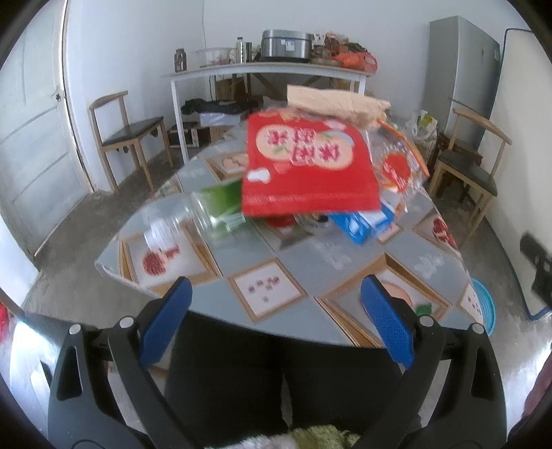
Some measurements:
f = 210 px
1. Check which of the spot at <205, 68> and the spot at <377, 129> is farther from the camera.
The spot at <205, 68> is deeper.
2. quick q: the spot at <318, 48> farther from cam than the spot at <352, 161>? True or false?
true
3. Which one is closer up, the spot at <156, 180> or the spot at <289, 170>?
It looks like the spot at <289, 170> is nearer.
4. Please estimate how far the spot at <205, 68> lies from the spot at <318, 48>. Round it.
Around 65cm.
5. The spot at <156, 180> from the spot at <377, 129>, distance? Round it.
Estimated: 150cm.
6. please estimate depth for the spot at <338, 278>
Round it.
The spot at <338, 278> sits about 24cm away.
